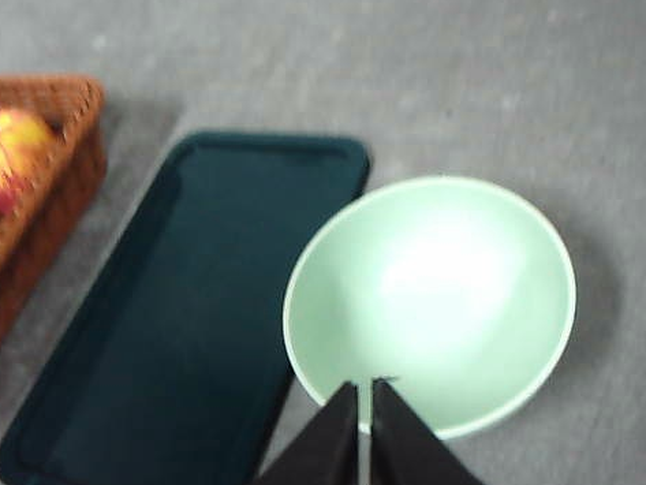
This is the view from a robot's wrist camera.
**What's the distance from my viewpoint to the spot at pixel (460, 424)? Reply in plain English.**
0.256 m, roughly.

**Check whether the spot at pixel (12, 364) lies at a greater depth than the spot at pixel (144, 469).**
Yep.

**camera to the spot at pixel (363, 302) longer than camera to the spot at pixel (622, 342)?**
Yep.

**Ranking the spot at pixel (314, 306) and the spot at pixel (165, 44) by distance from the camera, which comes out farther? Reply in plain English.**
The spot at pixel (165, 44) is more distant.

